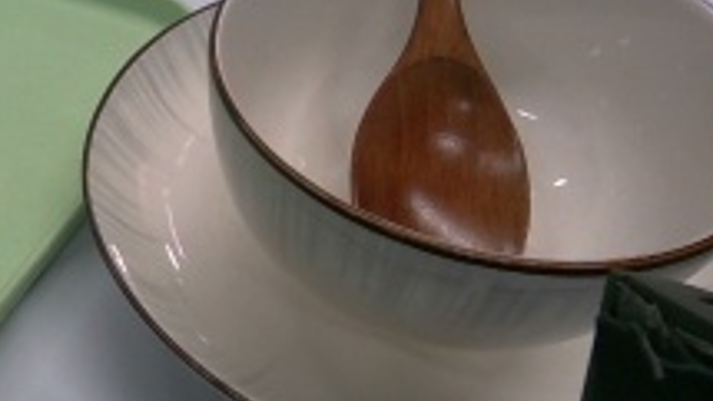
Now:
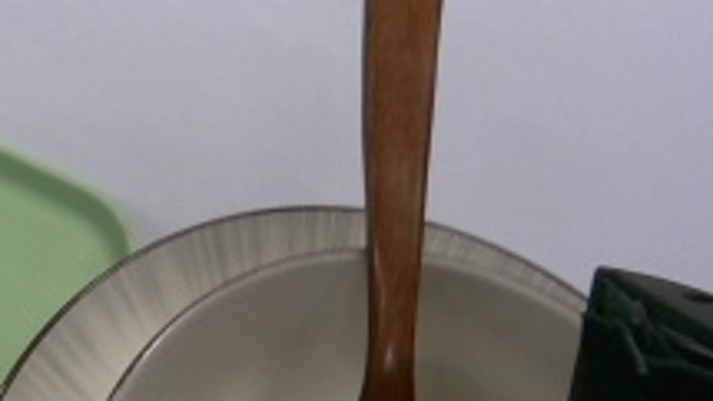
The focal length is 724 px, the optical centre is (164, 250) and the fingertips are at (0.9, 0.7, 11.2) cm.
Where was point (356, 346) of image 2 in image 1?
out of view
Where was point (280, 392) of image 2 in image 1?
[343, 71]
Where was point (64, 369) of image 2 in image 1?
[157, 86]
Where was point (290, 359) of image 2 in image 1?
[352, 35]
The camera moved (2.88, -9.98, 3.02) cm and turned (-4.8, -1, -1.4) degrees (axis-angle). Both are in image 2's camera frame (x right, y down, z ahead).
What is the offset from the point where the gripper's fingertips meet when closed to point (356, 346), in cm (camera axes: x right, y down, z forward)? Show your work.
Match in image 1: out of view, so can't triangulate
Estimated depth ≈ 15.5 cm
Right of the camera = (x - centre x) · depth / focal length = (356 - 164) · 15.5 / 724 = 4.1 cm
Down from the camera = (y - centre y) · depth / focal length = (346 - 250) · 15.5 / 724 = 2.1 cm
Offset = (right, down, depth) - fingertips = (4.1, 2.1, 15.5) - (0.9, 0.7, 11.2) = (3.2, 1.4, 4.3) cm
If I closed now, would that point be between the fingertips? no
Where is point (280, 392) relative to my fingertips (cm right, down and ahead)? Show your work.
Match in image 1: (343, 71)
Lens distortion: small
Corrected for the turn = (343, 71) rotated by (4.8, 1, 1.4) degrees = (366, 9)
Shift in y = 9 - 392 = -383 px
Pixels from centre = 9 - 250 = -241 px
Depth = (focal length · move down - pixels from centre · move ahead) / shift = (724 · (-9.98) - (-241) · 3.02) / (-383) = (-7225.52 - (-727.82)) / (-383) = -6497.7 / (-383) = 17.0 cm
Right of the camera = (x - centre x) · depth / focal length = (280 - 164) · 17.0 / 724 = 2.7 cm
Down from the camera = (y - centre y) · depth / focal length = (392 - 250) · 17.0 / 724 = 3.3 cm
Offset = (right, down, depth) - fingertips = (2.7, 3.3, 17.0) - (0.9, 0.7, 11.2) = (1.8, 2.6, 5.8) cm
If I closed now, would that point be between the fingertips? no
